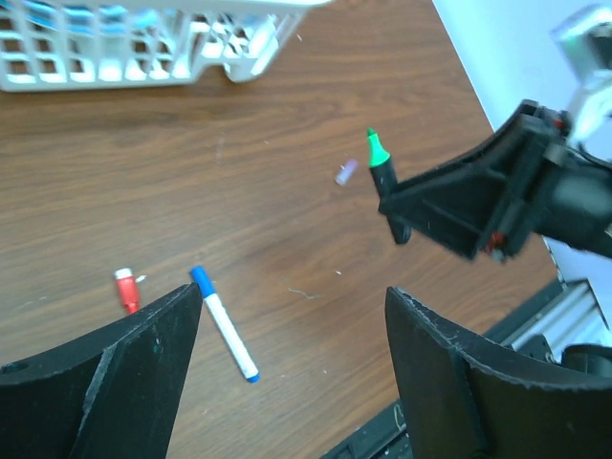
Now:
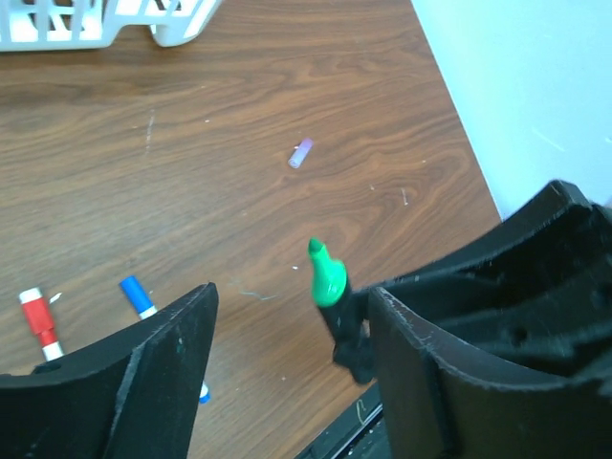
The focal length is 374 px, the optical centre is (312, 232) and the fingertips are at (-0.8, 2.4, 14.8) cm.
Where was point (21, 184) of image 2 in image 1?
[121, 187]
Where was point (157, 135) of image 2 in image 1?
[225, 153]
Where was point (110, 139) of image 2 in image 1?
[189, 154]
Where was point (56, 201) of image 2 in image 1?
[146, 202]
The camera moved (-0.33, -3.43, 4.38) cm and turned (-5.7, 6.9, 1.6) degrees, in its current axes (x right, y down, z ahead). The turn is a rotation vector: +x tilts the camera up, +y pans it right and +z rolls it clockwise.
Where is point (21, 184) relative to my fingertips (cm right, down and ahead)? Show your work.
In image 1: (121, 187)
Lens distortion: small
Corrected for the turn = (121, 187) rotated by (5.7, -6.9, -1.6) degrees = (54, 150)
Parallax in y = 150 - 184 = -34 px
Pixels from centre = 150 - 232 = -82 px
Depth = (focal length * move down - pixels from centre * move ahead) / parallax = (374 * (-3.43) - (-82) * 4.38) / (-34) = (-1282.82 - (-359.16)) / (-34) = -923.66 / (-34) = 27.2 cm
Right of the camera: about -21.5 cm
Down from the camera: about -3.6 cm
From the fingertips = (right, down, depth) - fingertips = (-21.5, -3.6, 27.2) - (-0.8, 2.4, 14.8) = (-20.7, -6.0, 12.4) cm
Between the fingers? no
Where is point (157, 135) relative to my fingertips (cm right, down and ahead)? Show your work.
In image 1: (225, 153)
Lens distortion: small
Corrected for the turn = (225, 153) rotated by (5.7, -6.9, -1.6) degrees = (170, 113)
Parallax in y = 113 - 135 = -22 px
Pixels from centre = 113 - 232 = -119 px
Depth = (focal length * move down - pixels from centre * move ahead) / parallax = (374 * (-3.43) - (-119) * 4.38) / (-22) = (-1282.82 - (-521.22)) / (-22) = -761.6 / (-22) = 34.6 cm
Right of the camera = (x - centre x) * depth / focal length = (157 - 312) * 34.6 / 374 = -14.3 cm
Down from the camera = (y - centre y) * depth / focal length = (135 - 232) * 34.6 / 374 = -9.0 cm
From the fingertips = (right, down, depth) - fingertips = (-14.3, -9.0, 34.6) - (-0.8, 2.4, 14.8) = (-13.5, -11.4, 19.8) cm
Between the fingers? no
